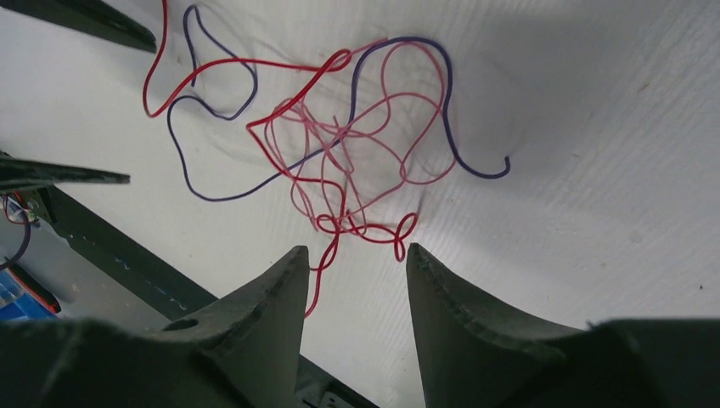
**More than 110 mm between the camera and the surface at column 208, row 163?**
yes

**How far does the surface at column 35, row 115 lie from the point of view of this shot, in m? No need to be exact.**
0.34

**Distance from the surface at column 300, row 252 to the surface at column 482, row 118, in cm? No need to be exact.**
9

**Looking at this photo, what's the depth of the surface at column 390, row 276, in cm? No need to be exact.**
23

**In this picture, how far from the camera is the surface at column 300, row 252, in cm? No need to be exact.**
13

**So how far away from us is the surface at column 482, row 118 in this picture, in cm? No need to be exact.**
15

